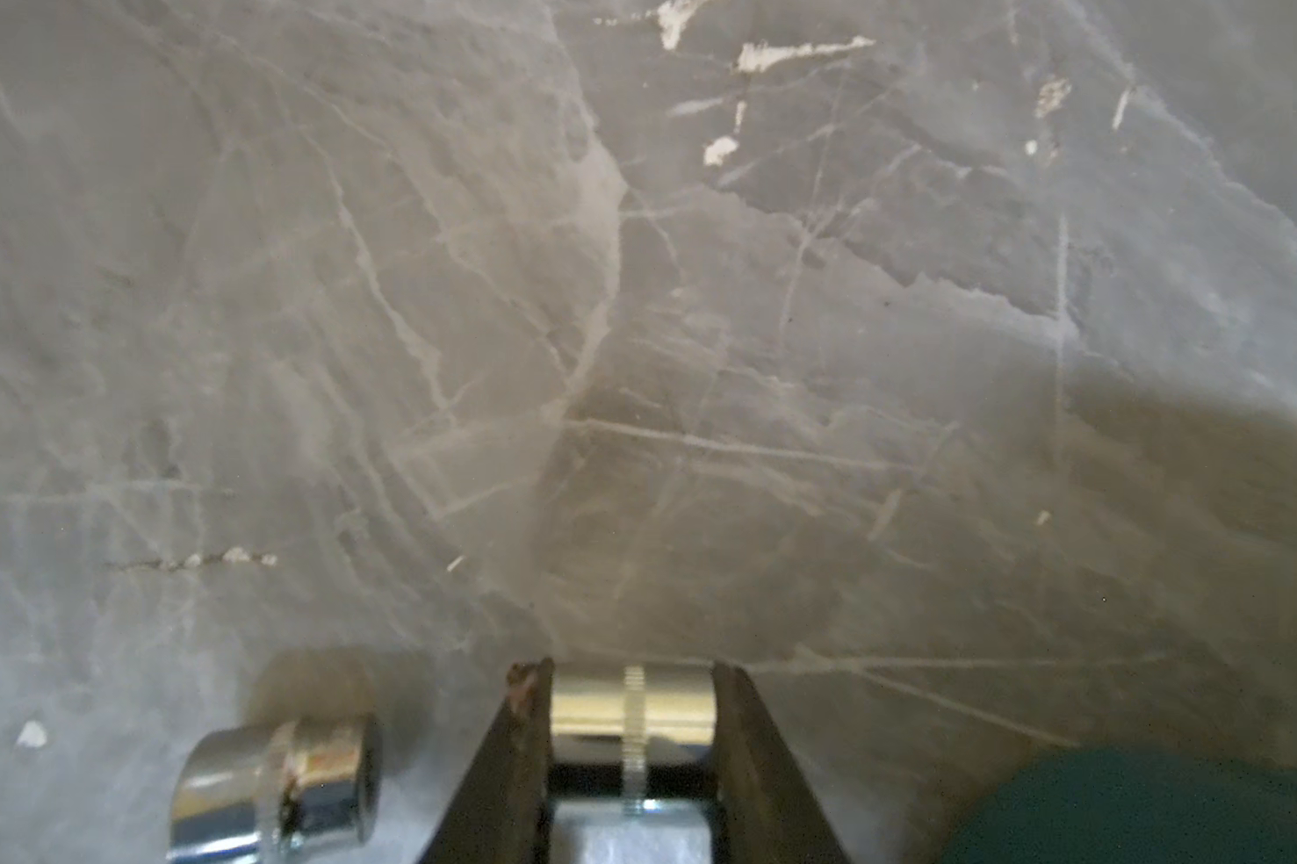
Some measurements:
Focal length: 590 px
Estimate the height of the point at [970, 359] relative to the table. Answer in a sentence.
Its height is 0.0 cm.
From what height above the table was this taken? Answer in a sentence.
It's 11.3 cm up.
